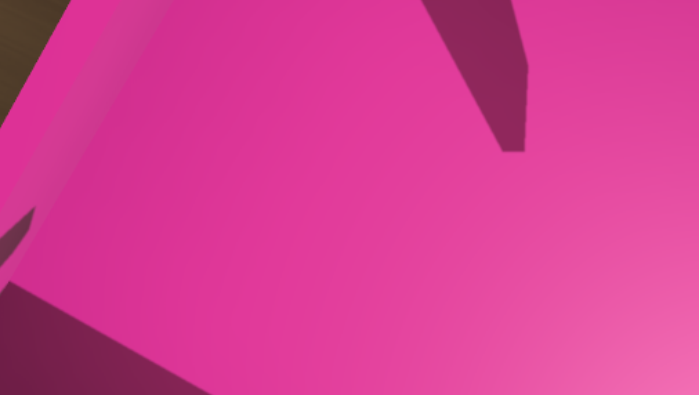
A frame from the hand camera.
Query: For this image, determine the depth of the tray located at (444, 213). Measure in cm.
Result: 18.2 centimeters
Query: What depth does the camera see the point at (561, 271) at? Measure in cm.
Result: 18.4 centimeters
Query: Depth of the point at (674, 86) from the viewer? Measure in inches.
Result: 6.7 inches
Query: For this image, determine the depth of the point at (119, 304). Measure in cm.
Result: 19.3 centimeters
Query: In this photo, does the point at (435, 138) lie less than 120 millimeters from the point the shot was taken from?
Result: No
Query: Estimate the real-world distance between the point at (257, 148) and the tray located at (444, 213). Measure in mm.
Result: 36 millimeters
